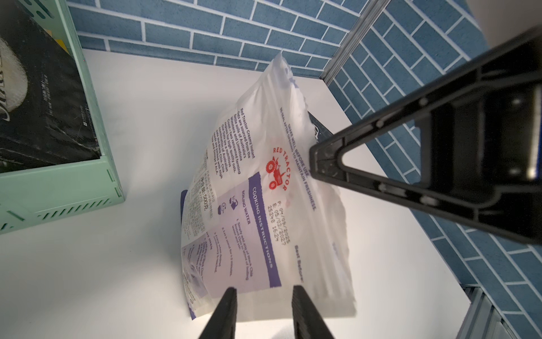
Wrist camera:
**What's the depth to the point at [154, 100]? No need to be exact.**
Roughly 334 millimeters.

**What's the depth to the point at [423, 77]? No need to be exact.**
Roughly 486 millimeters.

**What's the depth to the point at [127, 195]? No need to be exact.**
Roughly 250 millimeters.

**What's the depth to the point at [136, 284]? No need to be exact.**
Roughly 215 millimeters.

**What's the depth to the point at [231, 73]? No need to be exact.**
Roughly 454 millimeters.

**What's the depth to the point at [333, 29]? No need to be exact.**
Roughly 541 millimeters.

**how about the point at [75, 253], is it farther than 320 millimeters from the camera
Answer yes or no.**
No.

